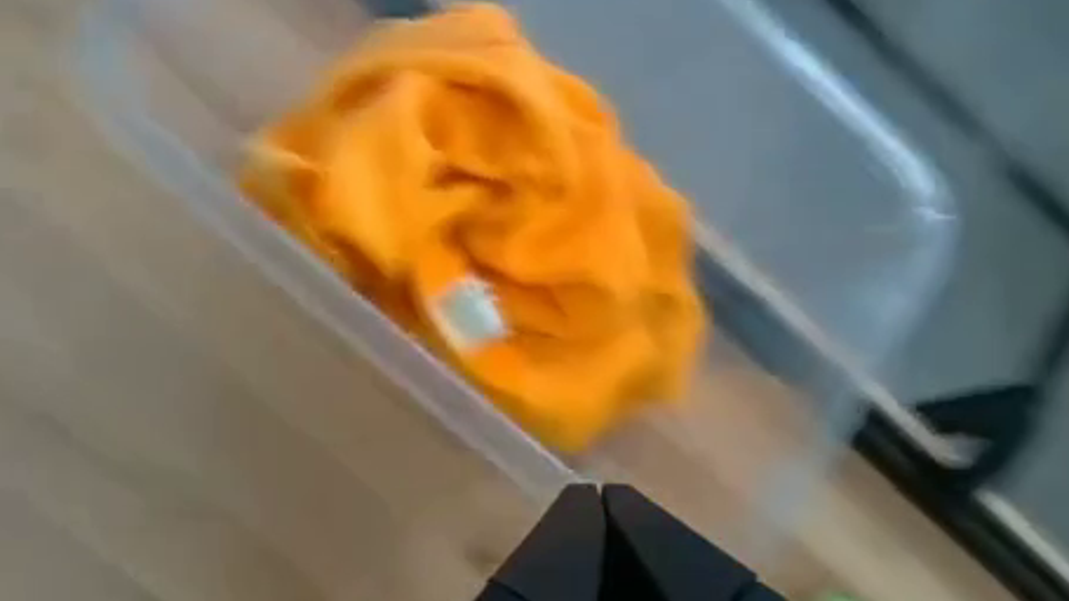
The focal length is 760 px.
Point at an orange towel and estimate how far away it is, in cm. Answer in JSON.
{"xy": [452, 172], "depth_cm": 26.1}
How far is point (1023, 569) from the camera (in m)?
0.431
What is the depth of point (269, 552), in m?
0.331
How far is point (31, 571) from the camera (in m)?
0.304
